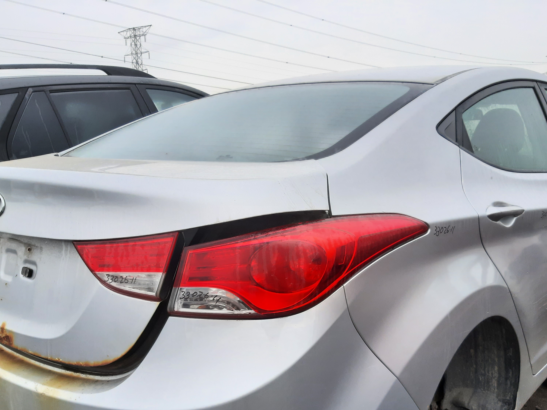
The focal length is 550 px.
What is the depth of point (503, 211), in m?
1.504
